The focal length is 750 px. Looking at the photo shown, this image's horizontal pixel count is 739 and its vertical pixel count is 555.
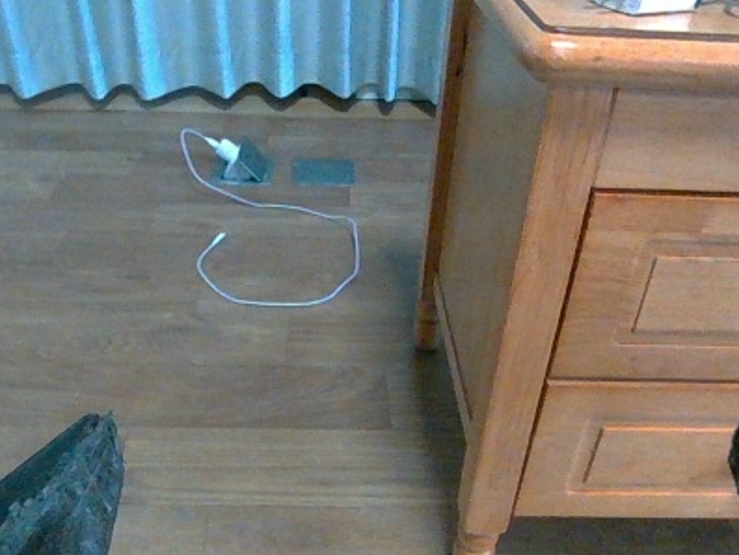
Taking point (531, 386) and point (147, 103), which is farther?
point (147, 103)

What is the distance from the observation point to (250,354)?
0.956 metres

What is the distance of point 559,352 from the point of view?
51.5cm

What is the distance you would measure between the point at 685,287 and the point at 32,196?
112.3 cm

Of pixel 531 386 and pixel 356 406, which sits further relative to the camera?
pixel 356 406

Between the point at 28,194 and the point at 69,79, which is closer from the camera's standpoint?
the point at 28,194

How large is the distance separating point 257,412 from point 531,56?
58.8 cm

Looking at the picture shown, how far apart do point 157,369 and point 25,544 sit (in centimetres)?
88.2

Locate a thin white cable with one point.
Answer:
(285,302)

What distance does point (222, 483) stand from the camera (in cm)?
77.4

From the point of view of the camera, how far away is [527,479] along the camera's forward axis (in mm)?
590

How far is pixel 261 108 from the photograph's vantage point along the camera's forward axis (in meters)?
1.698

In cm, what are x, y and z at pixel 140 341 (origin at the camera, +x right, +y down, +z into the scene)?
(-30.1, 8.4, 96.4)

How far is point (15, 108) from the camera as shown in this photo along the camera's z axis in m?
1.600

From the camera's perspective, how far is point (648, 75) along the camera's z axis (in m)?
0.398

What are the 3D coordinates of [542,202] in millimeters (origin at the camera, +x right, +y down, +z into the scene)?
(103, -45, 449)

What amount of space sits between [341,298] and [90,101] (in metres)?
0.914

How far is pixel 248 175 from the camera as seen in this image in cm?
137.6
